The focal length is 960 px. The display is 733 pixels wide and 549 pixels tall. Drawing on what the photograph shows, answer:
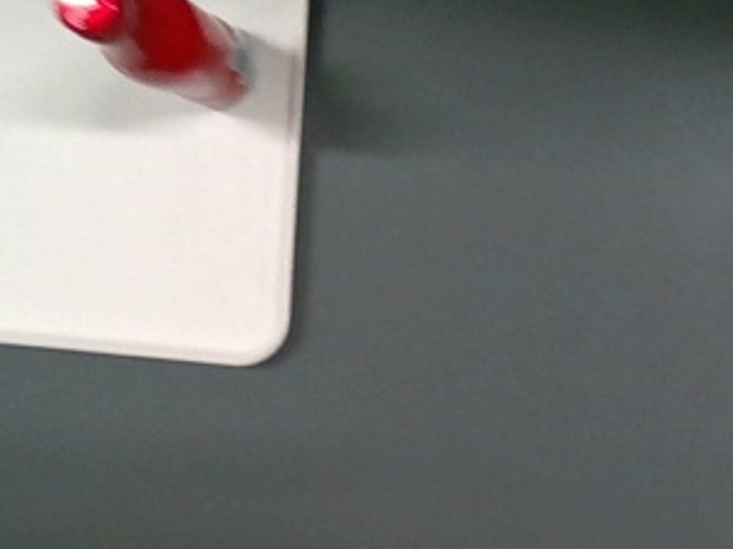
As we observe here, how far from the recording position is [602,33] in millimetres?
607

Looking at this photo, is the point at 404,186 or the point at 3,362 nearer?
the point at 404,186

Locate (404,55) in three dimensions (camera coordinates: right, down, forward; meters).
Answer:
(0.027, -0.137, 0.627)

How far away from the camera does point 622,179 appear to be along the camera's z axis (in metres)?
0.61

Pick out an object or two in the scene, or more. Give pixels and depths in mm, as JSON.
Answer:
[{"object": "bottle", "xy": [159, 33], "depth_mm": 506}]

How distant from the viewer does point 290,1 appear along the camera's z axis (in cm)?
63.4

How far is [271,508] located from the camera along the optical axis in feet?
2.17

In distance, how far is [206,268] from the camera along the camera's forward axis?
25.78 inches

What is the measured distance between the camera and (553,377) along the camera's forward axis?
2.052ft

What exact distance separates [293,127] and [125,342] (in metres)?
0.18

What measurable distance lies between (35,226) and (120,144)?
0.253ft

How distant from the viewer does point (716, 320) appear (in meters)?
0.61

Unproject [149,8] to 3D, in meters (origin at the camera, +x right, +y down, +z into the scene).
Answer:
(-0.100, -0.125, 0.498)

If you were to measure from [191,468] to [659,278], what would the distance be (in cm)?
33.9

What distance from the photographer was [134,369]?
2.187 ft

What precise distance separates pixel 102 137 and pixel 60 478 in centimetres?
22.9

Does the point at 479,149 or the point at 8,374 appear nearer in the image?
the point at 479,149
